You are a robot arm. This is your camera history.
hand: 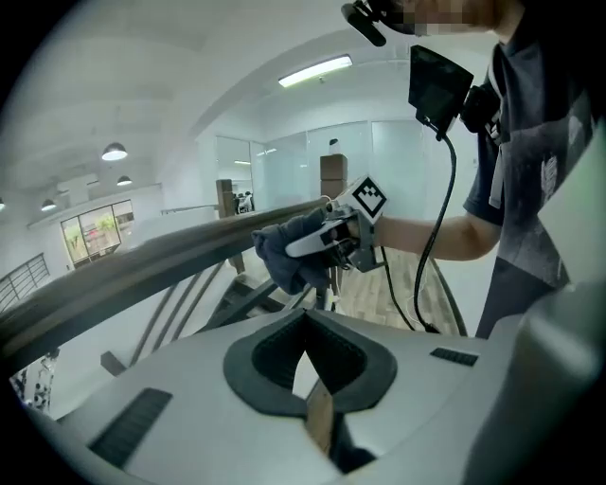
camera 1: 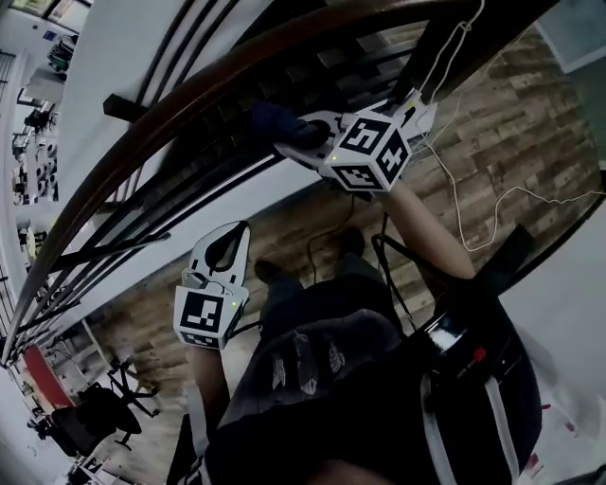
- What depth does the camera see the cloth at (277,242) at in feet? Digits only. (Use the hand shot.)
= 0.7
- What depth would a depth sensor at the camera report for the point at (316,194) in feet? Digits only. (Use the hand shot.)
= 8.8
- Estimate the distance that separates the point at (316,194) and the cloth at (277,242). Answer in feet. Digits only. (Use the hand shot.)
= 8.7
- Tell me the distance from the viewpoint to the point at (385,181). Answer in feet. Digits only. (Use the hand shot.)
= 6.5
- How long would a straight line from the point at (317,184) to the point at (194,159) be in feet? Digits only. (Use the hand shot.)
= 7.5
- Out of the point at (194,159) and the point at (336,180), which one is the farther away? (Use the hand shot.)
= point at (194,159)
